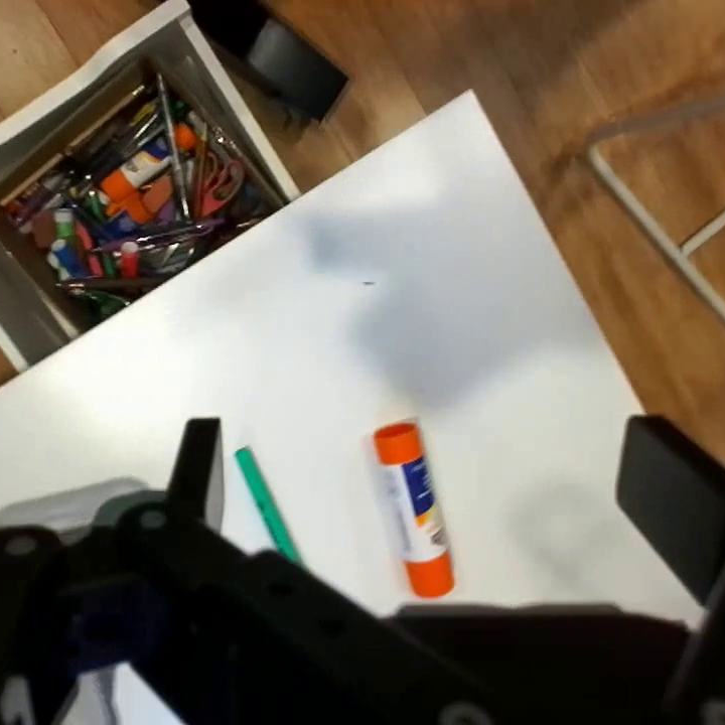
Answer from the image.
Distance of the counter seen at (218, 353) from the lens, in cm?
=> The camera is 44.5 centimeters from the counter seen at (218, 353).
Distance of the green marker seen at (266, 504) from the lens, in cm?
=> The camera is 44.9 centimeters from the green marker seen at (266, 504).
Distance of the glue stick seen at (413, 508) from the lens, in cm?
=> The camera is 43.0 centimeters from the glue stick seen at (413, 508).
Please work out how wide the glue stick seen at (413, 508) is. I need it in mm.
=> The glue stick seen at (413, 508): about 29 millimeters.
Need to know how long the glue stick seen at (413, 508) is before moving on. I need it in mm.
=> Somewhere around 108 millimeters.
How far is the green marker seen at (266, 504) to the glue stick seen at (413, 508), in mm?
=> Roughly 88 millimeters in a straight line.
